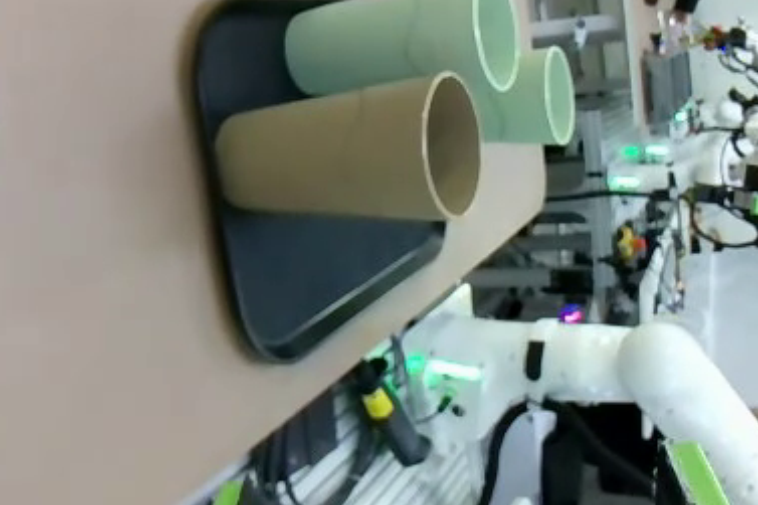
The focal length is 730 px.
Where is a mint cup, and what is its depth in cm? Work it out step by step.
Pixel: (533, 111)
Opposite edges: (523, 55), (523, 141)
Apparent span = 141 - 55 = 86 px
Actual span ~ 7.5 cm
Distance from the camera = focal length * actual span / apparent span = 730 * 7.5 / 86 = 63.7 cm
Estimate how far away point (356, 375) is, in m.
0.843
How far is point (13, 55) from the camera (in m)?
0.329
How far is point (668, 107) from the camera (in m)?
2.365
